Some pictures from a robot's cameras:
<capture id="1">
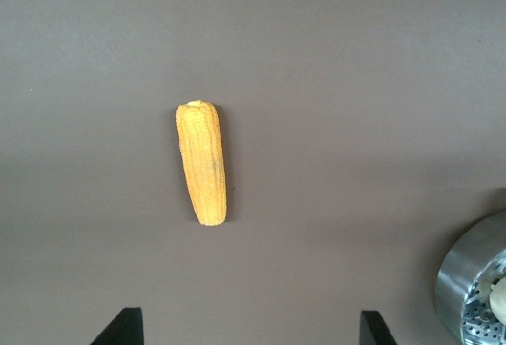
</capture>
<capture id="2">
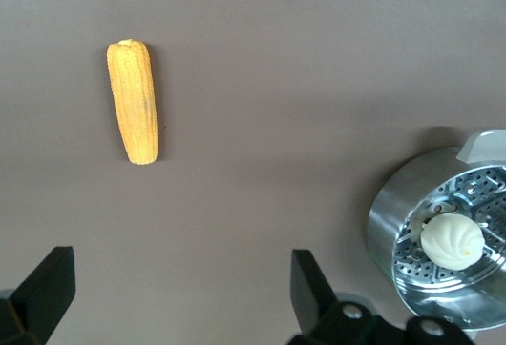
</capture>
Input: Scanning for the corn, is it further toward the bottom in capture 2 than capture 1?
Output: No
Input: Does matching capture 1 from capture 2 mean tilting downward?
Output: No
